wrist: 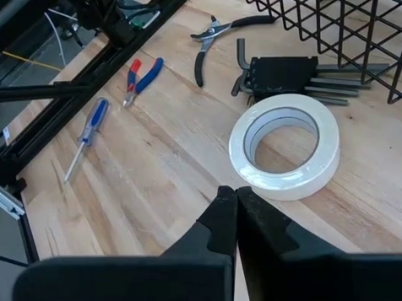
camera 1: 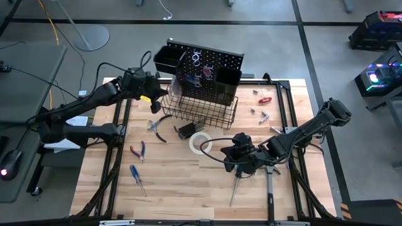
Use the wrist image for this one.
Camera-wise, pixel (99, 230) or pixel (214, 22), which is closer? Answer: pixel (99, 230)
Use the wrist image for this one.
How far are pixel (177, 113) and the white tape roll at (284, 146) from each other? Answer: 18.1cm
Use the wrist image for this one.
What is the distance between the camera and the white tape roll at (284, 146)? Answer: 32.2cm
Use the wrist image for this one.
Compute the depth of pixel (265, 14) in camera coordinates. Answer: 44.6cm
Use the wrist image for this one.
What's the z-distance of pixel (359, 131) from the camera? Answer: 28.9cm
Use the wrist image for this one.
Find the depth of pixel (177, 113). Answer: 42.9cm
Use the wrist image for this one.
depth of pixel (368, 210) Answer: 25.2cm
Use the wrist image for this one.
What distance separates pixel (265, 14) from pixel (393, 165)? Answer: 31.6cm
